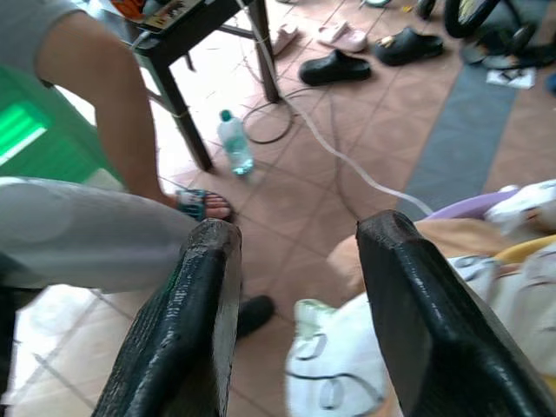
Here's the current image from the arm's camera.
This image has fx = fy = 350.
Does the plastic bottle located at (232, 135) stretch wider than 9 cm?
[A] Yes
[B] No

B

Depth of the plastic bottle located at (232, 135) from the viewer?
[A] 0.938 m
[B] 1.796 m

A

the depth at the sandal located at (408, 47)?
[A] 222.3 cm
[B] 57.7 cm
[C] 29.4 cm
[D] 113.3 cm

D

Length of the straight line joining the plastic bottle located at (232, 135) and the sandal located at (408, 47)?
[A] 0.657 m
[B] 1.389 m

A

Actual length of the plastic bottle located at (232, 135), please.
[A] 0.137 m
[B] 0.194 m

B

